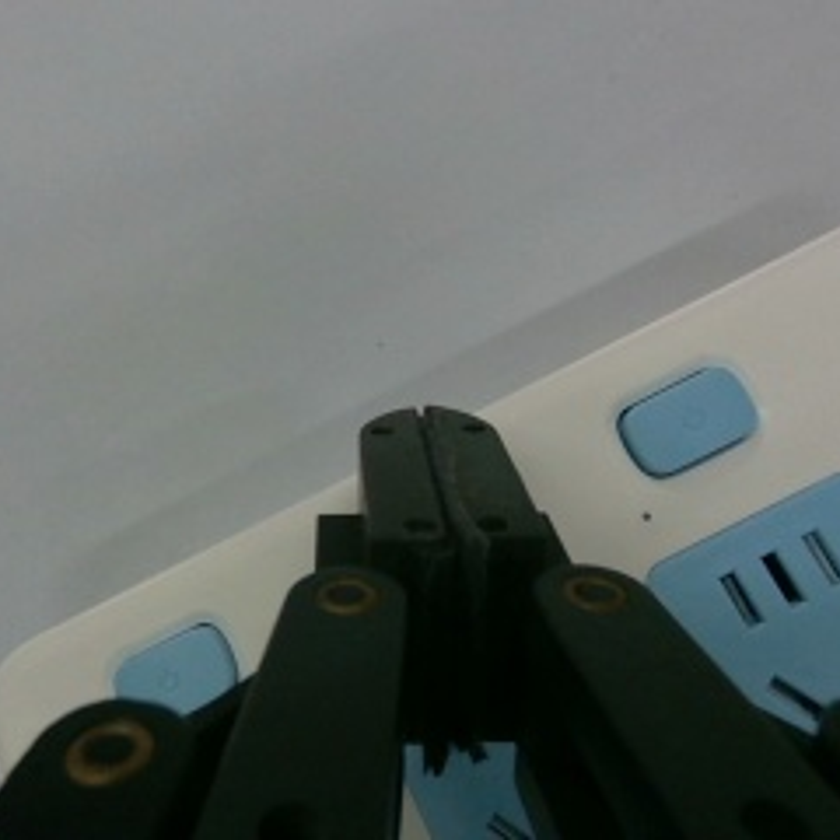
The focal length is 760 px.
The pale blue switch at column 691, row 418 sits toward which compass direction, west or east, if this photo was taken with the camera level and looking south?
west
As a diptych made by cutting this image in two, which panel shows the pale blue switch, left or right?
right
